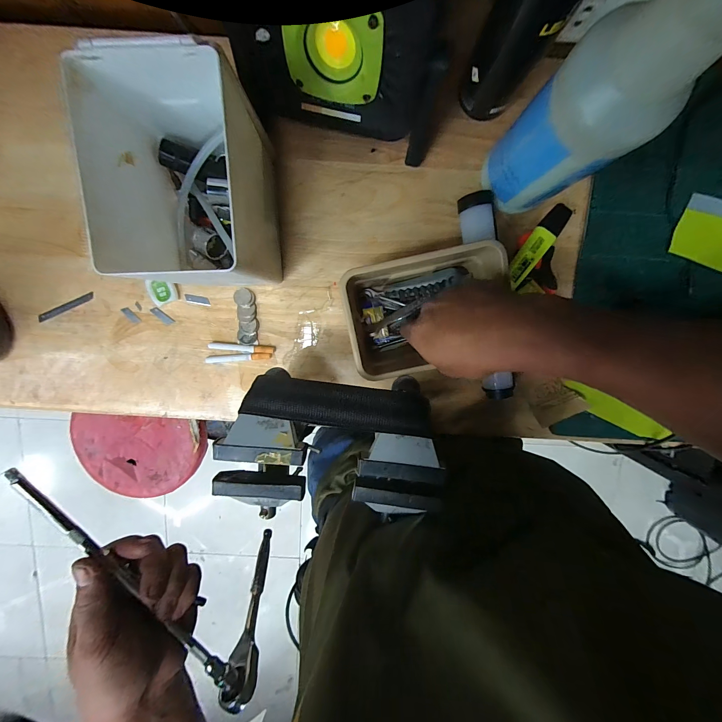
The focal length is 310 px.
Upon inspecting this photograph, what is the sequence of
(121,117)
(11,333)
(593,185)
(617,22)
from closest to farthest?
(617,22)
(121,117)
(593,185)
(11,333)

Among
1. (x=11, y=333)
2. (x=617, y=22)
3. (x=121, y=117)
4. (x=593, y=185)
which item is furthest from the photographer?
(x=11, y=333)

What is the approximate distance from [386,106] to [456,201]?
4.85 inches

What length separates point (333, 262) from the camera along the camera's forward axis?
15.23 inches

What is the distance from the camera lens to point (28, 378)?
41.0 centimetres

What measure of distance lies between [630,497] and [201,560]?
1962mm

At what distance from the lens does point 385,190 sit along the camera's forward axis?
14.61 inches

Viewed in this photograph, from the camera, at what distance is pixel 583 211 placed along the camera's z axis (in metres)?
0.374

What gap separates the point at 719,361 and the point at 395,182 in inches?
13.15

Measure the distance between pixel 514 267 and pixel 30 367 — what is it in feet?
2.089

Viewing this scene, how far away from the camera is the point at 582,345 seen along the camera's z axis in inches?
7.57

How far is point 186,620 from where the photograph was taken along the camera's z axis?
0.877ft

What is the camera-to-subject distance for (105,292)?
1.271 feet

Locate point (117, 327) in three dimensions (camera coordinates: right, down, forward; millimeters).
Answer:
(-316, -43, 397)

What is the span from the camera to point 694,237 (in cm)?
37.9

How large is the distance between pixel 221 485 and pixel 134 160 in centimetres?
29.7

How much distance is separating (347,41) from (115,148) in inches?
8.53

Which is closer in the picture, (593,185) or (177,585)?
(177,585)

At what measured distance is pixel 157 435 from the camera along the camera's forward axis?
0.760m

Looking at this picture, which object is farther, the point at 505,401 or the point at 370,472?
the point at 505,401

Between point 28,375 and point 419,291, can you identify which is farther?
point 28,375

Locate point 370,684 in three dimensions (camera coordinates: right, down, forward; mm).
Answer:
(6, 196, 185)

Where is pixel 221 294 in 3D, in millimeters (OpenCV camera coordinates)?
(-177, -83, 386)
